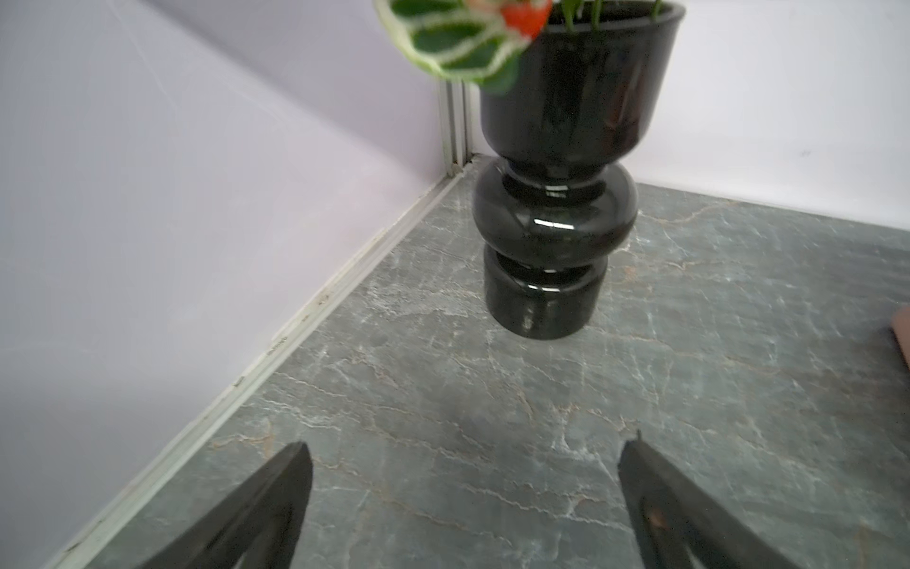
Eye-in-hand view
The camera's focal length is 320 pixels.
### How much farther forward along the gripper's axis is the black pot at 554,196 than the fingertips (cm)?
12.3

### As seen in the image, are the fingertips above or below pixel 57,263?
below

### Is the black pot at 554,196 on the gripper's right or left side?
right

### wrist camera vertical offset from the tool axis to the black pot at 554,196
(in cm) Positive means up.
4.5

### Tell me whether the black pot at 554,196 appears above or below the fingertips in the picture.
above

